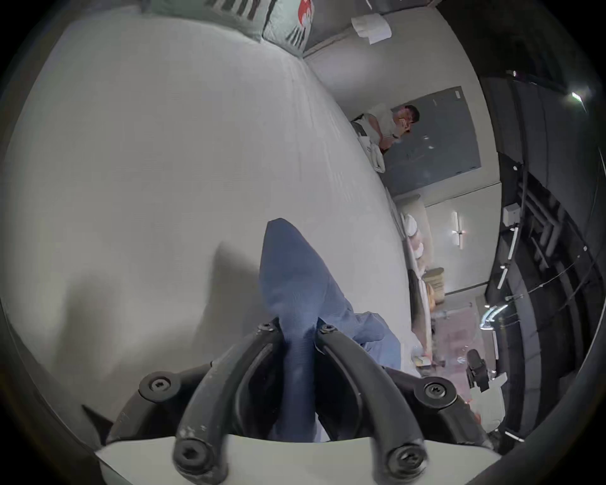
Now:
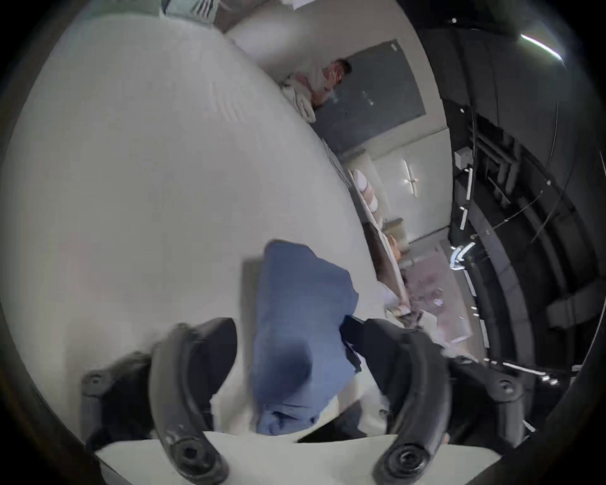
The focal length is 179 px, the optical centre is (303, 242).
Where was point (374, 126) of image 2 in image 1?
[431, 173]
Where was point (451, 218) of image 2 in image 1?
[491, 276]
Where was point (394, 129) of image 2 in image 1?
[450, 179]
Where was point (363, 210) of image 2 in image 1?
[408, 256]
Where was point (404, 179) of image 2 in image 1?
[452, 230]
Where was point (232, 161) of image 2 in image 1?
[340, 238]
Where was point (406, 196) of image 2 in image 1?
[452, 247]
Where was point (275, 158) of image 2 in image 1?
[359, 227]
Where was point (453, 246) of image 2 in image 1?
[487, 305]
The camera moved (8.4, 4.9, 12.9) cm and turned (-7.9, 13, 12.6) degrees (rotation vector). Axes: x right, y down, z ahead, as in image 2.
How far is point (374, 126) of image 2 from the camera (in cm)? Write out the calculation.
Match in image 1: (431, 173)
Lens distortion: too large to triangulate
Estimated depth ≈ 245.7 cm
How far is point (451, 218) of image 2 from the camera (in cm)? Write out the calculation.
Match in image 1: (491, 276)
Lens distortion: too large to triangulate
Estimated depth ≈ 437.1 cm
